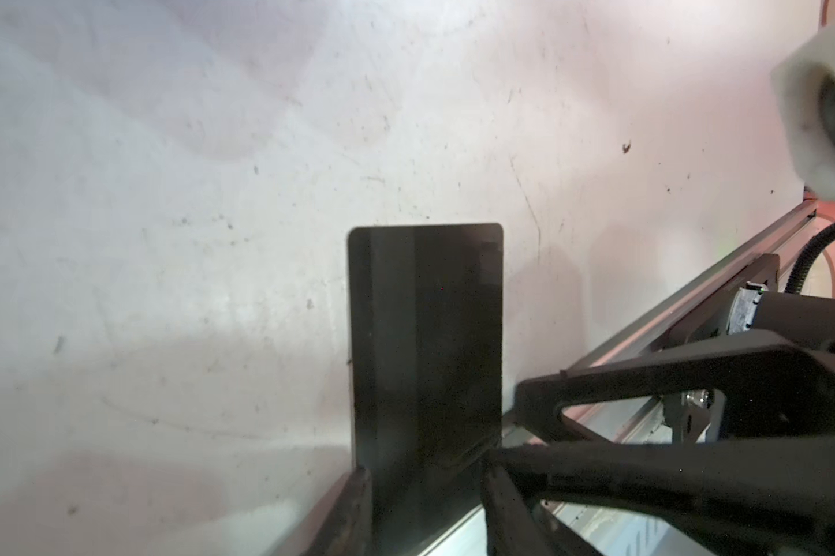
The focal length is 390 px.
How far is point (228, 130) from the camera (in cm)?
7.3
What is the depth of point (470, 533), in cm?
12.7
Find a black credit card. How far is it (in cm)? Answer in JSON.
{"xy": [424, 351], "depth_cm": 10.7}
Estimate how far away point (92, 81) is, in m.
0.060
